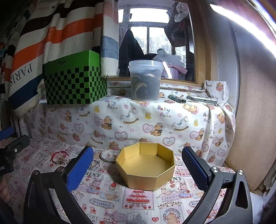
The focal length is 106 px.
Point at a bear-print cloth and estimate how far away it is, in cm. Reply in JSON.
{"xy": [138, 117], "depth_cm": 26.2}
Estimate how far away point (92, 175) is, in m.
0.190
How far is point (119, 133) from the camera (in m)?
0.275
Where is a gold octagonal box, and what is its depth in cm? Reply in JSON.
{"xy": [146, 165], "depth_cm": 23.2}
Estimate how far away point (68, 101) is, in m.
0.235
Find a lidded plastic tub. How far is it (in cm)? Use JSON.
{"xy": [146, 79], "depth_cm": 24.9}
